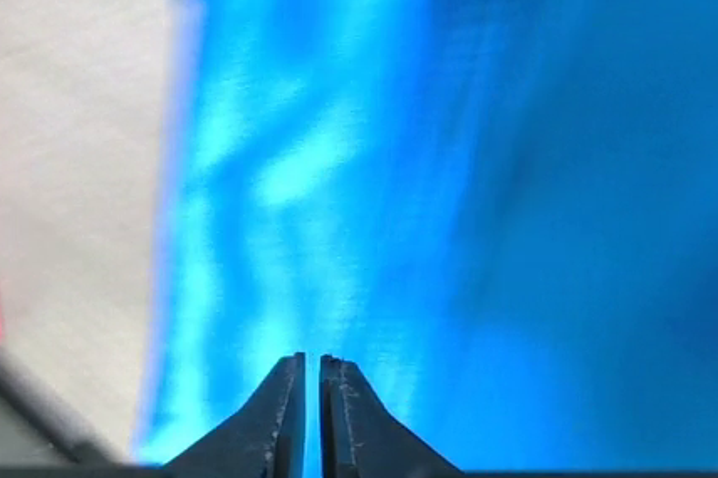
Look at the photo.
Prompt: What is the distance that the fingertips are from the bright blue shiny cloth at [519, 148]?
Response: 3 inches

